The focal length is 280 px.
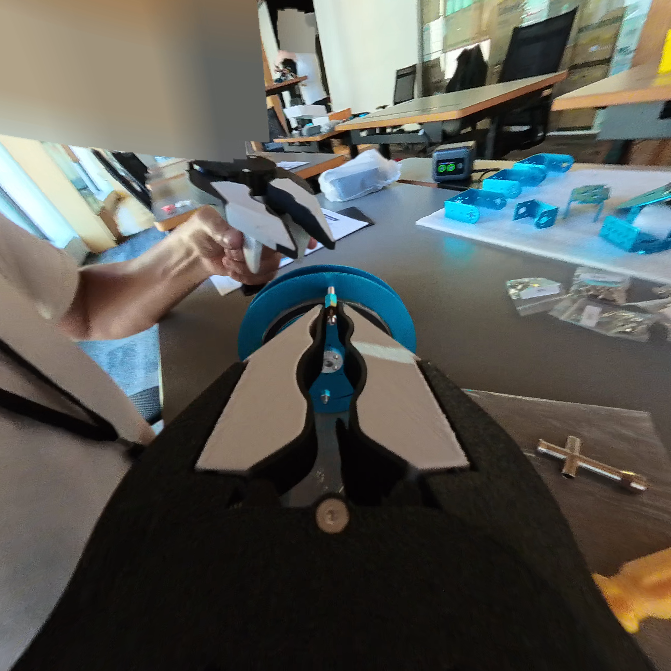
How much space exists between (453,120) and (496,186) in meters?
1.347

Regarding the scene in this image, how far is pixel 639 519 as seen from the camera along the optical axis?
0.463 feet

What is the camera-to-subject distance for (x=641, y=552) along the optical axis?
132 millimetres

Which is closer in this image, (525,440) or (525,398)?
(525,440)

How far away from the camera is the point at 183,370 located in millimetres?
318

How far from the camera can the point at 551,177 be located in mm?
475

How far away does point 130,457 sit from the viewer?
0.227 m

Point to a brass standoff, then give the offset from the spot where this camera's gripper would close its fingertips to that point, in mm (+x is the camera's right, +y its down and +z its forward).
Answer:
(331, 297), offset (-1, -4, -6)

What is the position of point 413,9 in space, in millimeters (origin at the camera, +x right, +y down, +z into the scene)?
(1104, -4581, 3961)

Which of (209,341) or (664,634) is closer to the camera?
(664,634)

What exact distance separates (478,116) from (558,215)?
4.807ft

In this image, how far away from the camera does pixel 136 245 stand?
12.547 ft

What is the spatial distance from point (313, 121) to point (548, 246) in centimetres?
348.6

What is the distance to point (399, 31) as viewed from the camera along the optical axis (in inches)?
167.32

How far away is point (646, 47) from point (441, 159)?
2.210 metres

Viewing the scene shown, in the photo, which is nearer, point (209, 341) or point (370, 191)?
point (209, 341)

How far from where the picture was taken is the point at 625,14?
259.2 cm

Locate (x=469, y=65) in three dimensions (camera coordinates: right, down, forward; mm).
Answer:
(1484, -2994, 3126)
